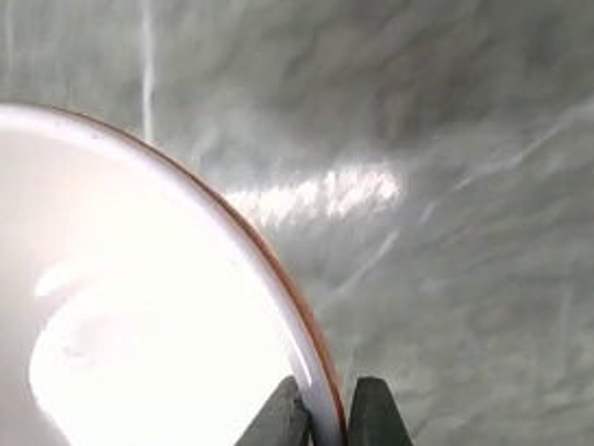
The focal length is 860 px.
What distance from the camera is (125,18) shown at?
269 millimetres

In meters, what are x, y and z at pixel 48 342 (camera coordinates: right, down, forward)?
(-0.053, 0.026, 0.186)

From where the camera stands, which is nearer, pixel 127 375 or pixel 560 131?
pixel 127 375

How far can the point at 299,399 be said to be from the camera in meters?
0.13

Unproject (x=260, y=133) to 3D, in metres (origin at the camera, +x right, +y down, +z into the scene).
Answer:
(-0.011, -0.027, 0.273)

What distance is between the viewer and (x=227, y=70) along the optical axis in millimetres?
267

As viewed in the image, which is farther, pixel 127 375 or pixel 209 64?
pixel 209 64

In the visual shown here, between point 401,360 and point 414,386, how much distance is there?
11 mm

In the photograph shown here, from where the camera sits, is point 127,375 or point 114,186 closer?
point 114,186

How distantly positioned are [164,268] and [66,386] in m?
0.04

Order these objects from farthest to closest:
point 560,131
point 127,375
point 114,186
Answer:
point 560,131, point 127,375, point 114,186

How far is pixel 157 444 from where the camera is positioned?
0.18m

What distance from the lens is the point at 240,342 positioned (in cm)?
17.1

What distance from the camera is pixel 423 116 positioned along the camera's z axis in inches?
10.12

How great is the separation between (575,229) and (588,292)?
0.074 ft

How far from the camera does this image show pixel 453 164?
26.1 centimetres

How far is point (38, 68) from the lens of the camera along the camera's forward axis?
283 millimetres

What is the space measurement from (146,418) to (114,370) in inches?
0.49

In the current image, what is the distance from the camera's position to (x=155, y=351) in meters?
0.18

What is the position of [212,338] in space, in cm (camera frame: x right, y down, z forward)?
(-1.7, 2.4, 17.4)

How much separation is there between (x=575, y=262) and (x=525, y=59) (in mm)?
66

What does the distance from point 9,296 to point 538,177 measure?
6.10 inches

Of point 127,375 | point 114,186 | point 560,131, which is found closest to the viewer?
point 114,186
